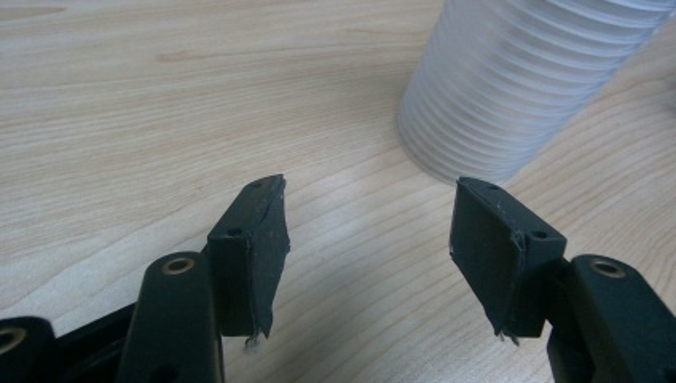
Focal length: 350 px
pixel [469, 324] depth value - 12.9 centimetres.
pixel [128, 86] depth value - 16.4 centimetres.
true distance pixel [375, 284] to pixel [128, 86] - 14.6 centimetres.
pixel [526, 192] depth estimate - 17.4 centimetres.
